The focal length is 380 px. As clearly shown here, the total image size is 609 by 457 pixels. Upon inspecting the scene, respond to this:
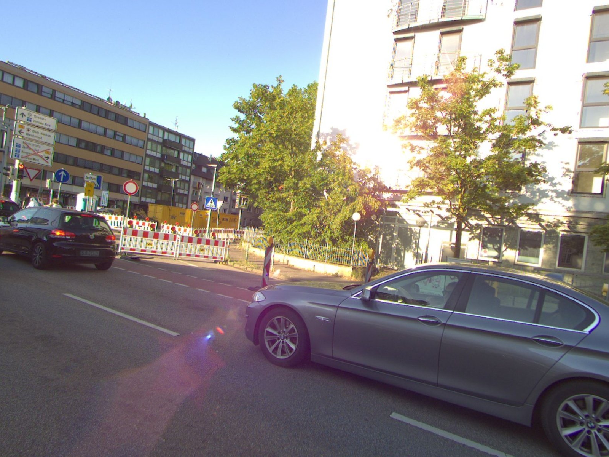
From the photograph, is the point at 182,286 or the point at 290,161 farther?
the point at 290,161

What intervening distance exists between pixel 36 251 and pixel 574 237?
19.6 meters

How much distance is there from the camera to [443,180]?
15536mm

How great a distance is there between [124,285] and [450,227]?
1542 cm

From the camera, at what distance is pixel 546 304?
3.28 metres

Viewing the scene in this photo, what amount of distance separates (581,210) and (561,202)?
0.81m

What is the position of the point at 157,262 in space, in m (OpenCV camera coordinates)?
(-5.49, 1.22, 14.00)

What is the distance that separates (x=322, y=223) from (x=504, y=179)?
26.6 feet

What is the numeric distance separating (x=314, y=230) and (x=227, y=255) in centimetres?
449

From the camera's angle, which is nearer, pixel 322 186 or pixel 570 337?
pixel 570 337

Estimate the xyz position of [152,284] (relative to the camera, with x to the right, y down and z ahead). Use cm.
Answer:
(-372, 131, 914)

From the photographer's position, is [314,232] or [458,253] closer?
[458,253]

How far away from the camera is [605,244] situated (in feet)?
46.0

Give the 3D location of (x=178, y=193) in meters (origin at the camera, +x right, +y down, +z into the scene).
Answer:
(-25.59, -6.85, 76.64)

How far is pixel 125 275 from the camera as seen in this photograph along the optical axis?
9889 mm

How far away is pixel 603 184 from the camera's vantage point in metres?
16.0

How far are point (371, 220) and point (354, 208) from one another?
4.68 m

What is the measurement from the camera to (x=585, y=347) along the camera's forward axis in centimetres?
304

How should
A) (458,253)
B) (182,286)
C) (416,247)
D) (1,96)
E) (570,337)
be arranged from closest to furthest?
1. (570,337)
2. (182,286)
3. (458,253)
4. (416,247)
5. (1,96)

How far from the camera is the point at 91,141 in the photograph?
2359 inches

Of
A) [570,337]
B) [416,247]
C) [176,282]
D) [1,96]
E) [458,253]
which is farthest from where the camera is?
[1,96]

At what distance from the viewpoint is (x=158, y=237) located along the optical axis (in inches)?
598

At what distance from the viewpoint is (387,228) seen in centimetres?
2029
